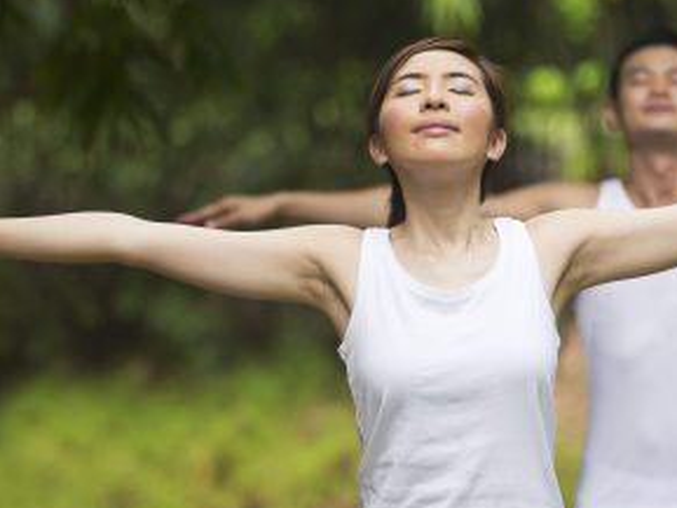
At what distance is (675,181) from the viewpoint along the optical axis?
288 inches

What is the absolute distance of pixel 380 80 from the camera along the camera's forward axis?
220 inches

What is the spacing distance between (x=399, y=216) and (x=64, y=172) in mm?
16675

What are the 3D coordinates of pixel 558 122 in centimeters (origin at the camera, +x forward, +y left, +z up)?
(2199, -119, 71)

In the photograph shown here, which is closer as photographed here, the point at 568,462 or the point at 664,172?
the point at 664,172

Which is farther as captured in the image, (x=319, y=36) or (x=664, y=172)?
(x=319, y=36)

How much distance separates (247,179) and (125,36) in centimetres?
1120

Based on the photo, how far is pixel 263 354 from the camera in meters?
21.2

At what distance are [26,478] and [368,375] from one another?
12.8 meters

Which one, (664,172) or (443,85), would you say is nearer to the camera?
(443,85)

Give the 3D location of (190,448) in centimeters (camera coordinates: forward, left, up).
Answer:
(1816, 66, -87)

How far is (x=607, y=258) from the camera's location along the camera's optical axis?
5.54 m

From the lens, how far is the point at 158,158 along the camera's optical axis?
2162cm

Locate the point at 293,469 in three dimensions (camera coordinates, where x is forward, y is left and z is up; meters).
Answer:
(17.33, 0.19, -0.92)

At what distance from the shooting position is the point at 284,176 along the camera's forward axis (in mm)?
21060

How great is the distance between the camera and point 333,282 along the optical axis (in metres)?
5.41

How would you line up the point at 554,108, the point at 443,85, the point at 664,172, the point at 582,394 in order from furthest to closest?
the point at 554,108 > the point at 582,394 > the point at 664,172 > the point at 443,85

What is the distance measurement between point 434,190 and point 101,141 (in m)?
15.9

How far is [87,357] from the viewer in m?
22.3

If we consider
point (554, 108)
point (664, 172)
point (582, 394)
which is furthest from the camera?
point (554, 108)

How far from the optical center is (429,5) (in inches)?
738

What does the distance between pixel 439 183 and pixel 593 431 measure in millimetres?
1729

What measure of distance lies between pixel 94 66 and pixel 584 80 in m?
10.7
